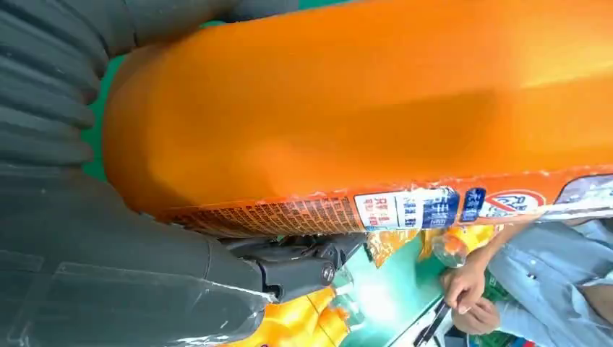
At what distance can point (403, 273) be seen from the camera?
56.7cm

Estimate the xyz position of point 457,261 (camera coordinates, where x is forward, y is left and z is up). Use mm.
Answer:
(519, -251, -143)

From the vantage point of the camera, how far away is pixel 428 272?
0.634 metres

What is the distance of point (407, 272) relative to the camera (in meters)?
0.575

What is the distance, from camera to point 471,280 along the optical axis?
60.0 centimetres

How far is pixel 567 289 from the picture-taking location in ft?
2.376

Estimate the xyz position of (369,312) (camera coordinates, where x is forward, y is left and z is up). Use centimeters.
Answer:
(55.9, -11.1, -24.6)

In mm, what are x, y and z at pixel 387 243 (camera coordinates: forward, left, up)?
(468, -119, -101)

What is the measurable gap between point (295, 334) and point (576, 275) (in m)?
0.749

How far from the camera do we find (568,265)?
0.725 meters

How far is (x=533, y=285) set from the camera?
77.9 centimetres

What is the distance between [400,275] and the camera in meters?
0.563

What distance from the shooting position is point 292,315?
12.55 inches
